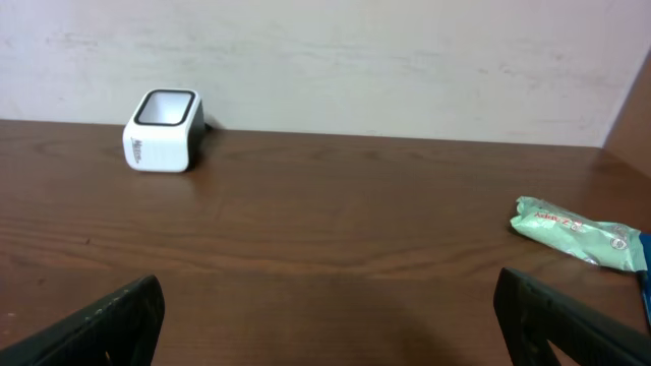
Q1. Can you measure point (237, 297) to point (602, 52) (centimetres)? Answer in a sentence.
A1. They're about 66.0 cm apart.

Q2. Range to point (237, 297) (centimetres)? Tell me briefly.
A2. Looks like 29.5 cm.

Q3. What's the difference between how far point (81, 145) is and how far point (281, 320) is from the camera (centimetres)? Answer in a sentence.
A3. Point (81, 145) is farther by 25.3 cm.

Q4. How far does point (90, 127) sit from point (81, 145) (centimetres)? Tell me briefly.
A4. Close to 8.1 cm.

